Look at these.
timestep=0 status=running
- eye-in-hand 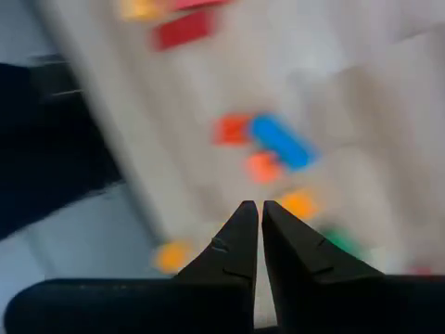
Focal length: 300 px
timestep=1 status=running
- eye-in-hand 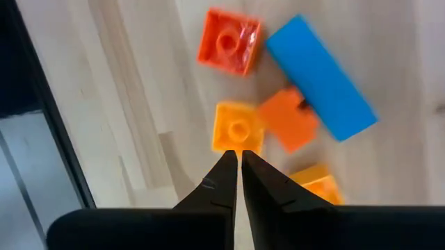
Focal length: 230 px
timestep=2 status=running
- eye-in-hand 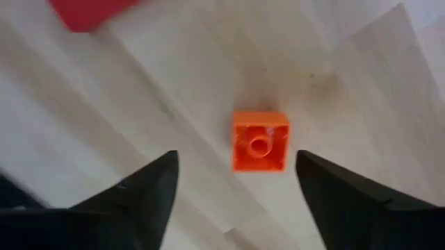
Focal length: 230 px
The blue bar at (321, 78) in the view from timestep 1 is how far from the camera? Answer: 12.7 centimeters.
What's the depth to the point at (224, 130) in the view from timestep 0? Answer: 34.6 centimeters.
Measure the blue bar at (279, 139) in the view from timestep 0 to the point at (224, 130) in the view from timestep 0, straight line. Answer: 6.4 centimeters.
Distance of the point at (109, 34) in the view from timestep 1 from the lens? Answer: 17.5 centimeters.
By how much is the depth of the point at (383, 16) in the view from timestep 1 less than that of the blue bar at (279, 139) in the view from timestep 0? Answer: 20.2 centimeters.
